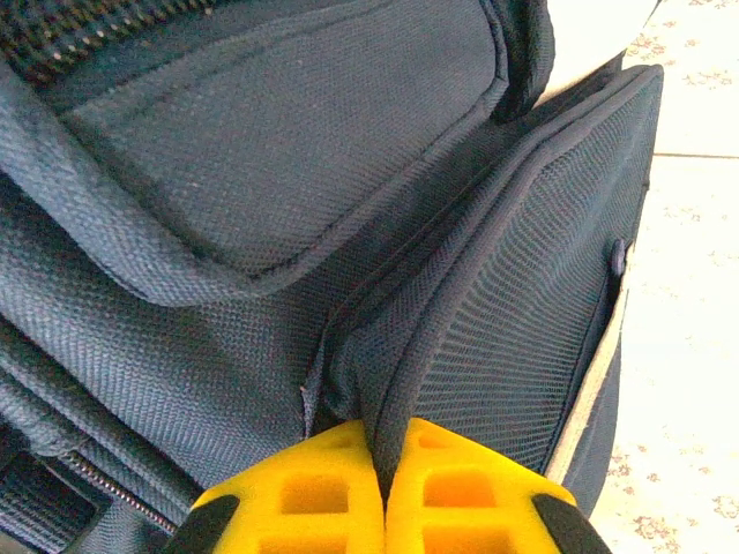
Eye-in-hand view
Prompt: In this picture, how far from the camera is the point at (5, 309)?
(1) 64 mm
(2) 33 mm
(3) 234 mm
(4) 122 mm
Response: (1)

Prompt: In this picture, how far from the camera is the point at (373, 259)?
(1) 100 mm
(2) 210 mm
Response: (1)

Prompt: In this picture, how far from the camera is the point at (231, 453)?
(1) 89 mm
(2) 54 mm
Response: (1)

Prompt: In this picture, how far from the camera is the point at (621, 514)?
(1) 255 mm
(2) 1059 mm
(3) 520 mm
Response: (3)

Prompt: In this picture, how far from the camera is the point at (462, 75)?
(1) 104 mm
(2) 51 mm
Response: (1)

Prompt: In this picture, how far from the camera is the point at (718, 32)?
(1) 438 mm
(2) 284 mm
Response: (1)

